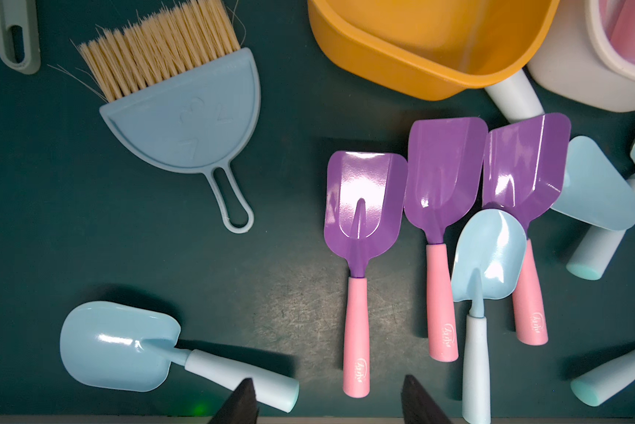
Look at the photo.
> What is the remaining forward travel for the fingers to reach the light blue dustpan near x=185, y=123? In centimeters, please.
Around 14.7 centimeters.
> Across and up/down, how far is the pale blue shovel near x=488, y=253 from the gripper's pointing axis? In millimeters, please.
Right: 152 millimeters, then down: 33 millimeters.
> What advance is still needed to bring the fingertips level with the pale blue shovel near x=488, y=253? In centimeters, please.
Around 14.1 centimeters.
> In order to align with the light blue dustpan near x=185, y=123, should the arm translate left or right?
Left.
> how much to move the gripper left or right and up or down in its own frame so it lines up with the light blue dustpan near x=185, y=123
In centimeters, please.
Left: 11.2 centimeters, then up: 7.3 centimeters.
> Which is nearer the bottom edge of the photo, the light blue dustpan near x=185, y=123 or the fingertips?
The fingertips.
